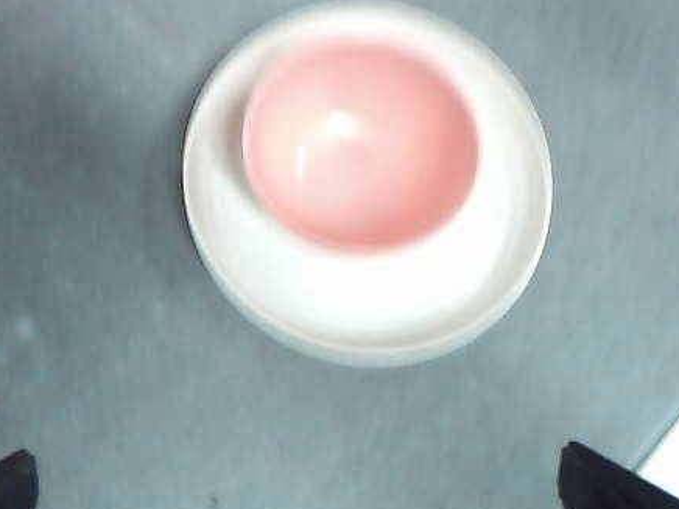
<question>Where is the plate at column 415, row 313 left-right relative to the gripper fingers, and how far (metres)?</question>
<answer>right: 0.061 m</answer>
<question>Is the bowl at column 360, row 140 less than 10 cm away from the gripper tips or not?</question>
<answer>no</answer>
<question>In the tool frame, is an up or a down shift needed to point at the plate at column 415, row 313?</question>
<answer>down</answer>
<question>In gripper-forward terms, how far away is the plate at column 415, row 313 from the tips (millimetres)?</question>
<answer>256 mm</answer>
